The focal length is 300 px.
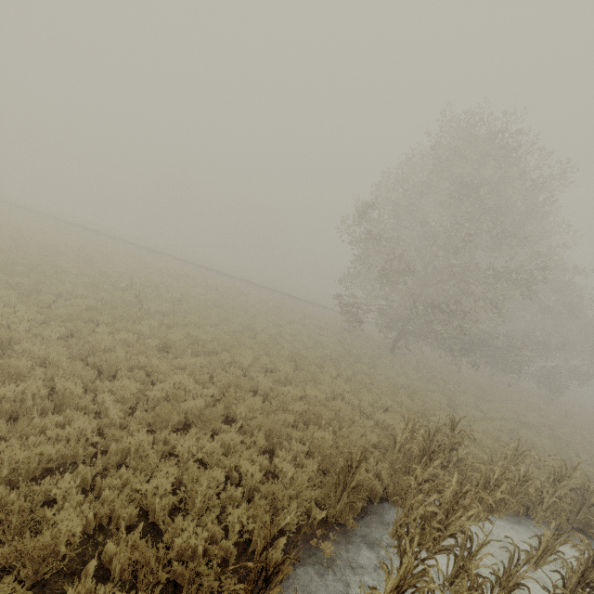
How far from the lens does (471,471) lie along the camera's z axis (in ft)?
29.5

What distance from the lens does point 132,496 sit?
14.2 ft

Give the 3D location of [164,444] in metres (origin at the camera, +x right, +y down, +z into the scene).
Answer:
(-2.68, 2.98, 6.02)

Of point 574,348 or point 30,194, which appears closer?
point 574,348

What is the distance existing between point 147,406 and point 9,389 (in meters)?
2.50

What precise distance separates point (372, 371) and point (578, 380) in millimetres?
25448

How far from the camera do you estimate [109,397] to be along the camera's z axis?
6.49 meters

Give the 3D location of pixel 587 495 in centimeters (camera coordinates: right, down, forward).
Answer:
(847, 579, 867)

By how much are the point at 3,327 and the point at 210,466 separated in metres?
6.23

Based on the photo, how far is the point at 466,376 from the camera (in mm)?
26109

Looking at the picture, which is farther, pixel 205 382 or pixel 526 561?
pixel 205 382

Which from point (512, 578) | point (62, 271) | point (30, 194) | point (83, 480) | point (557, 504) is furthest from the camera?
point (30, 194)

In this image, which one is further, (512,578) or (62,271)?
(62,271)

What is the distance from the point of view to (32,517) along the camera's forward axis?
384 centimetres

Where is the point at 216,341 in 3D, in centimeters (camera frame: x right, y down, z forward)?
(-328, 180, 1213)

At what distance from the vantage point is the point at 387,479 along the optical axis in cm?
692

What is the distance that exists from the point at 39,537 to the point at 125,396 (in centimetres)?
362

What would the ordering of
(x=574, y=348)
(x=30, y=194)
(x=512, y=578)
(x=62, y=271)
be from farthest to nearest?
(x=30, y=194), (x=574, y=348), (x=62, y=271), (x=512, y=578)

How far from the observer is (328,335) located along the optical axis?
21.5 meters

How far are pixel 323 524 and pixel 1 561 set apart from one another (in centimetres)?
461

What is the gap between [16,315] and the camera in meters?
8.52
